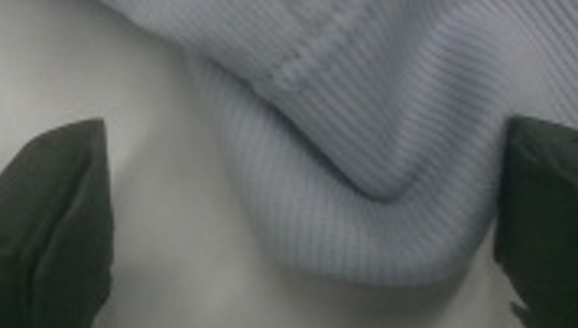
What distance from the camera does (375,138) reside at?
3.49 inches

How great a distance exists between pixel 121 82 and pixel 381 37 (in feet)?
0.17

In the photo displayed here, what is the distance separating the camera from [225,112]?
9.1cm

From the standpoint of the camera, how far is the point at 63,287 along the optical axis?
2.79 inches

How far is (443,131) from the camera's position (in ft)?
0.30

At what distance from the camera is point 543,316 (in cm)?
8.4

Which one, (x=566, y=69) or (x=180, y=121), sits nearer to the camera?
(x=566, y=69)

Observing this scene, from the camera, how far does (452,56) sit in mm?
91

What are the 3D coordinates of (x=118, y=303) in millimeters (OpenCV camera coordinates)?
(-26, 21, 106)

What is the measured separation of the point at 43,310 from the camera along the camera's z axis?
6.6 cm

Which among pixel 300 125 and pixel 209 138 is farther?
pixel 209 138

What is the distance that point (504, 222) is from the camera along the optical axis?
0.09 m

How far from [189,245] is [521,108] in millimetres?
53

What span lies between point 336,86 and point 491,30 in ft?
0.07

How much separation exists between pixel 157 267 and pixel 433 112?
4.8cm

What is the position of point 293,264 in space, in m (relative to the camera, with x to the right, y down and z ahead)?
(0.001, 0.014, 0.103)

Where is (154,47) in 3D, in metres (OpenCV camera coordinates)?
(-0.024, -0.020, 0.121)

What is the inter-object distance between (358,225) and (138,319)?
0.04 meters

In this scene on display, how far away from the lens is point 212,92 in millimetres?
91

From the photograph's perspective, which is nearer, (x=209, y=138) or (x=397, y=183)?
(x=397, y=183)
